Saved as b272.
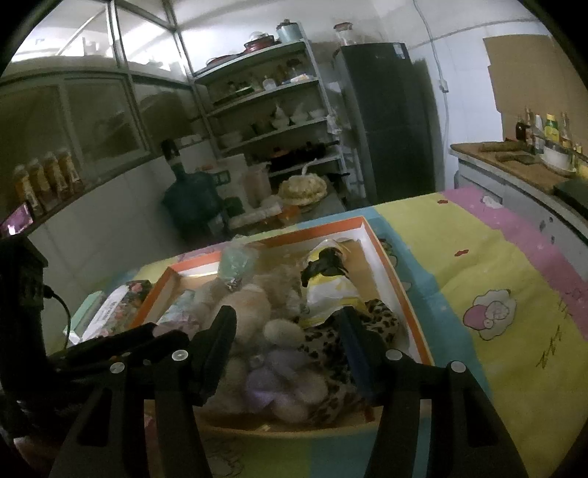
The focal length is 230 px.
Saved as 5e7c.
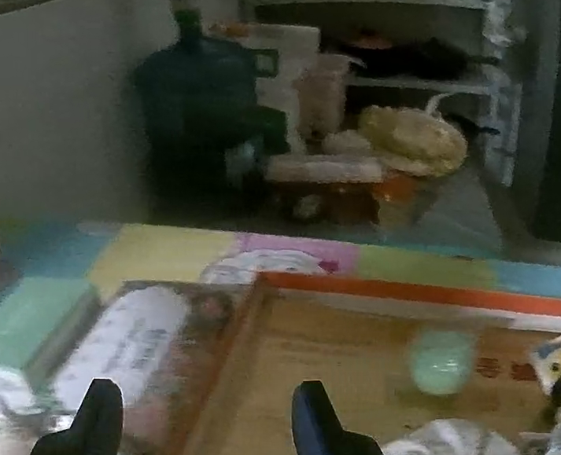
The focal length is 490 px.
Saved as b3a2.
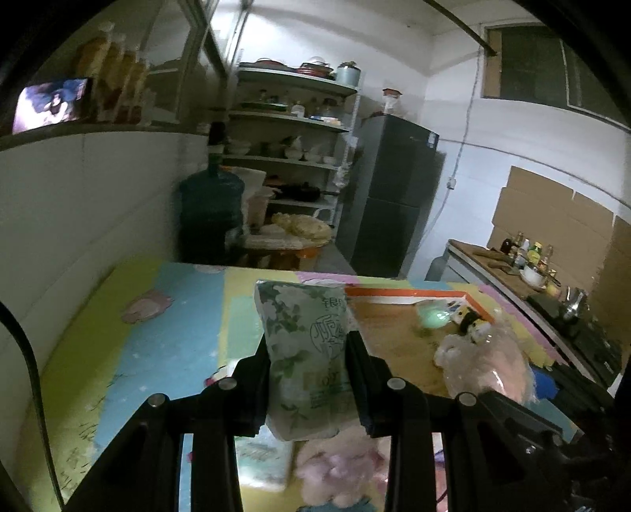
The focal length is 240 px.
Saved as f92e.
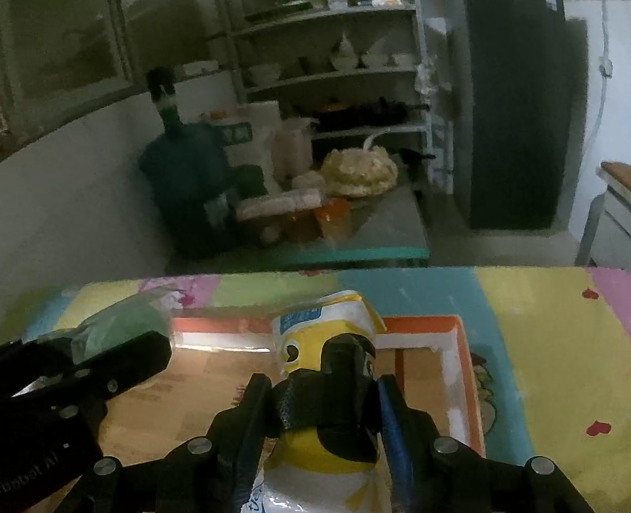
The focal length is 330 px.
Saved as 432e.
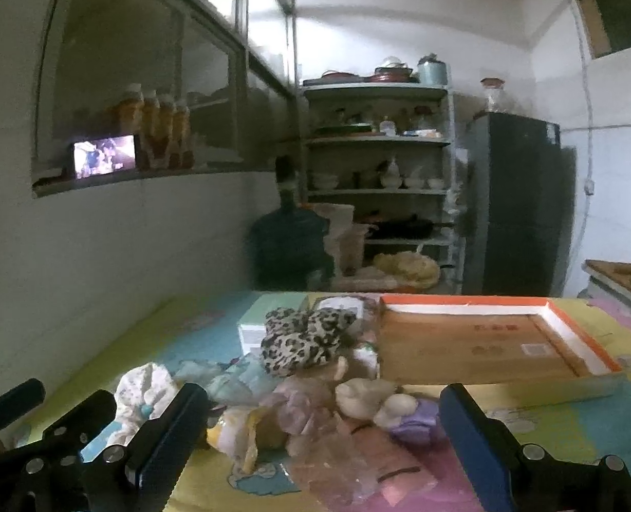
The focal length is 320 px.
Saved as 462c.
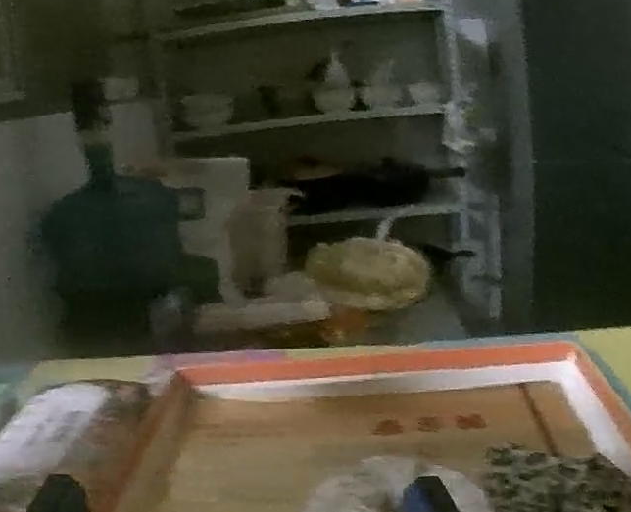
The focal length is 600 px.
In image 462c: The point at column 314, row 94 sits 200.8cm from the camera.
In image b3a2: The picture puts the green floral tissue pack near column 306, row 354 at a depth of 9.9cm.
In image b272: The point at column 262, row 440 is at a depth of 11.8cm.
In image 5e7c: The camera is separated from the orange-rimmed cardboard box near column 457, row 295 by 34.4cm.
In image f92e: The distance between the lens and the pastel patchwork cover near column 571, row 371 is 17.2cm.
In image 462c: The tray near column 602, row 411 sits 35.2cm from the camera.
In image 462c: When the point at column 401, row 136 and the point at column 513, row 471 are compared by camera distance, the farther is the point at column 401, row 136.
